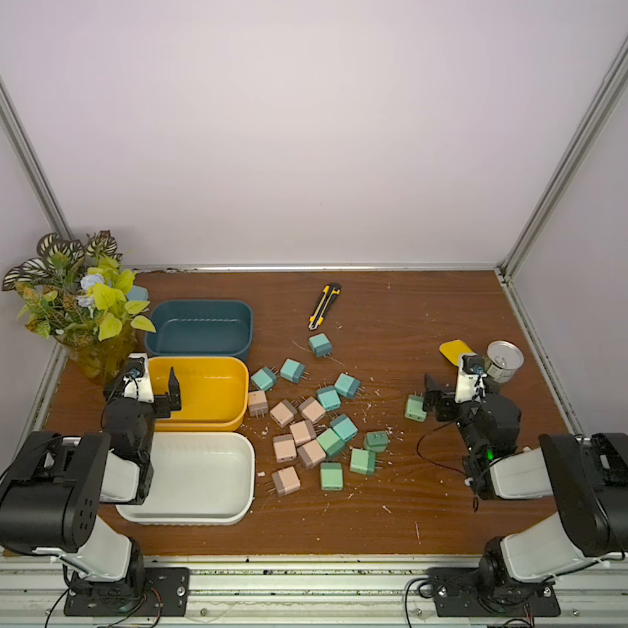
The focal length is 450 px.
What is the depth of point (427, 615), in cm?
73.0
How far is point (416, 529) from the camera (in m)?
0.81
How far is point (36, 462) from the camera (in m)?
0.50
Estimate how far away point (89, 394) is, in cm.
100.3
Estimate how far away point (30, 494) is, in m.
0.47
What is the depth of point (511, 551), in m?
0.63
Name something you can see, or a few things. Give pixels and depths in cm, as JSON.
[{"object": "teal plug", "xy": [321, 344], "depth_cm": 104.4}, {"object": "teal storage bin", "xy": [180, 326], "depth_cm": 110.5}, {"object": "yellow black utility knife", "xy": [330, 293], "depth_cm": 115.6}, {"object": "potted green plant", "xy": [84, 297], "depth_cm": 82.6}]
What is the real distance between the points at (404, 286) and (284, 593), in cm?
77.8
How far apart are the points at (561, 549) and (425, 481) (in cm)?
34.5
